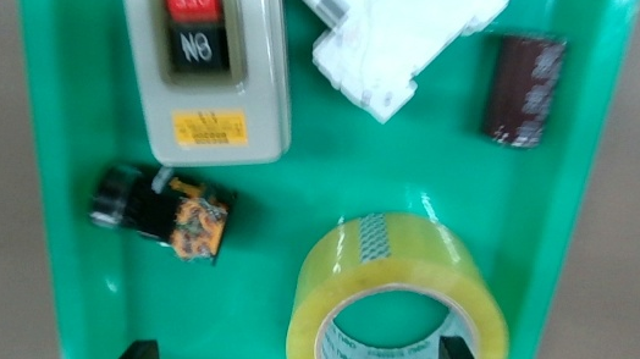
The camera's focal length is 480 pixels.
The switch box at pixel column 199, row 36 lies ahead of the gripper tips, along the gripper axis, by 3 cm.
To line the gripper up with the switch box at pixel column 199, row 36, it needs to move 4 cm left.
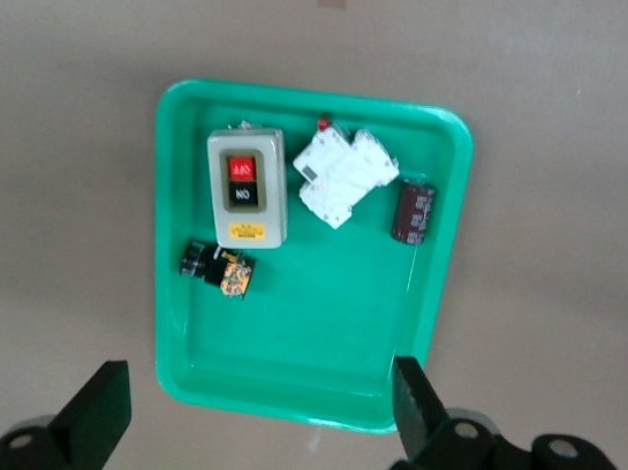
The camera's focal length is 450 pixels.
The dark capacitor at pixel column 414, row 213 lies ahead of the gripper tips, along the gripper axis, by 22 cm.
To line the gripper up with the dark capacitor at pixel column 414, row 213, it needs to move 11 cm right.
